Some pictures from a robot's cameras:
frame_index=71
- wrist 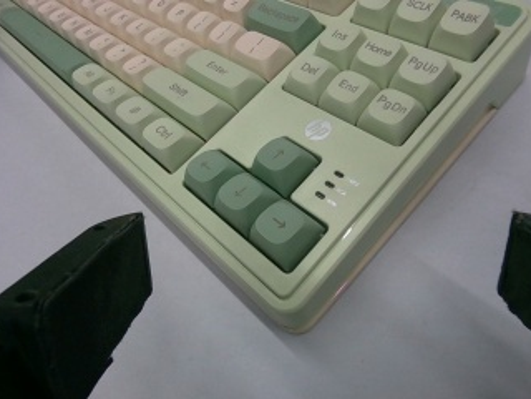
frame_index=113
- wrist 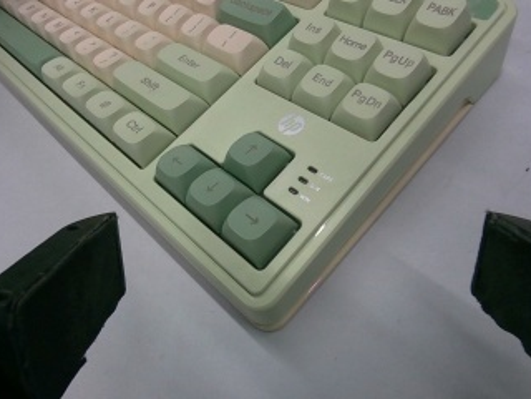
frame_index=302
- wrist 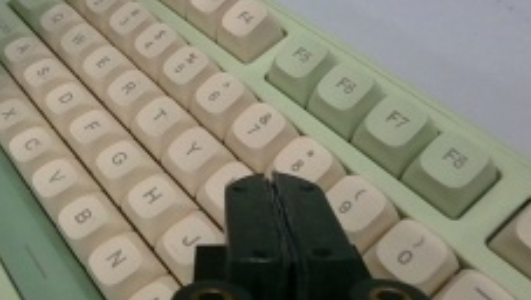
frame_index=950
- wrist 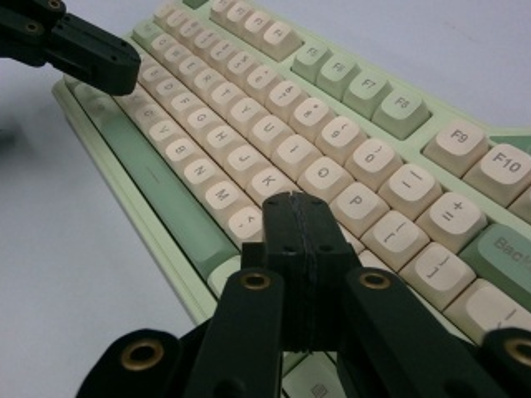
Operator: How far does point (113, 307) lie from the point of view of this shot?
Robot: ~17.0 cm.
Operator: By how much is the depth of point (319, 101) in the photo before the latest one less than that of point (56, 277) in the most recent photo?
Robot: 2.7 cm.
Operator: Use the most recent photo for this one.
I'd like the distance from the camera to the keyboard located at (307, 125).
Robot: ~16.6 cm.
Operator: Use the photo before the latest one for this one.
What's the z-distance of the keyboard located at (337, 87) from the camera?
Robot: ~15.7 cm.
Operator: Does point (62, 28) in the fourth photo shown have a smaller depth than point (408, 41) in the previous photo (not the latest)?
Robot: Yes.
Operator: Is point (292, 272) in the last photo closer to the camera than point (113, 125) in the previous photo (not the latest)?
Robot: Yes.
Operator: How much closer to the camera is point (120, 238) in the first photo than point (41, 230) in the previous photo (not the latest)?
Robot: 6.5 cm.
